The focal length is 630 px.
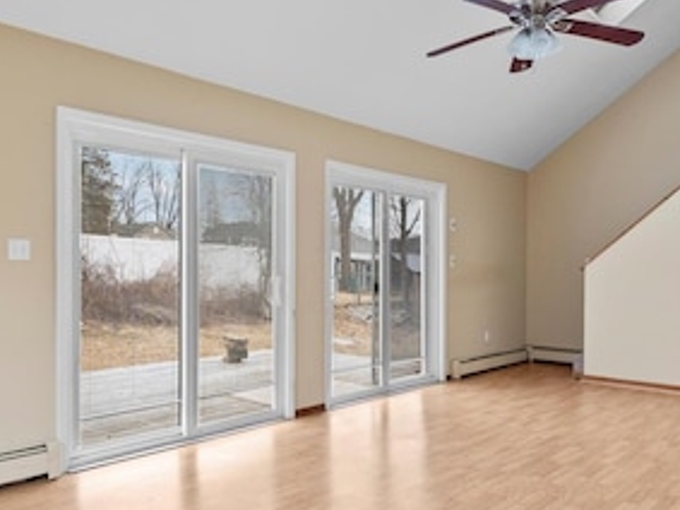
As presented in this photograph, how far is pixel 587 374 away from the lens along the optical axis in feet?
22.7

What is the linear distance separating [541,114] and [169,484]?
19.1ft

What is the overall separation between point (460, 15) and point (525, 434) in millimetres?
3258

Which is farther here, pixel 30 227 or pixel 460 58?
pixel 460 58

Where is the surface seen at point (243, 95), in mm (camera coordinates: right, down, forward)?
(-773, -1231, 4831)

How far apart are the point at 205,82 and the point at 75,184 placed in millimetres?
1291

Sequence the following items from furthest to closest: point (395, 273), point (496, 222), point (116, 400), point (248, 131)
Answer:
1. point (496, 222)
2. point (395, 273)
3. point (248, 131)
4. point (116, 400)

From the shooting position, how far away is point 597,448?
448cm

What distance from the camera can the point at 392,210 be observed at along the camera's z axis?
21.5 feet

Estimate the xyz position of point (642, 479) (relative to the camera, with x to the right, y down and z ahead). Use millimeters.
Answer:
(1738, 1321, 3836)

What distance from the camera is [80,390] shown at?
3.82 meters

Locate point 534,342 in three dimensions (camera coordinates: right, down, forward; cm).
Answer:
(252, 118, 863)

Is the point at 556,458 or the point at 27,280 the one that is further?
the point at 556,458

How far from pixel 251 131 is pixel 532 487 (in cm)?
315

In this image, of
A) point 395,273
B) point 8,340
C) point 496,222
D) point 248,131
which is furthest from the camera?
point 496,222

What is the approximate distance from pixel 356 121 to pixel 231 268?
6.55ft

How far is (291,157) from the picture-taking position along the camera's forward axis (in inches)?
206

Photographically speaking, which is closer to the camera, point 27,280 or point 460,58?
point 27,280

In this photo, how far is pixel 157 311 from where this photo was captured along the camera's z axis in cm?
427

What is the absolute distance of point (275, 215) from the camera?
16.9 ft

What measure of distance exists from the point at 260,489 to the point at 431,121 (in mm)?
4197

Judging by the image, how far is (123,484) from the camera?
3.51 metres

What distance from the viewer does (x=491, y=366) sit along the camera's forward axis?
7.90 m
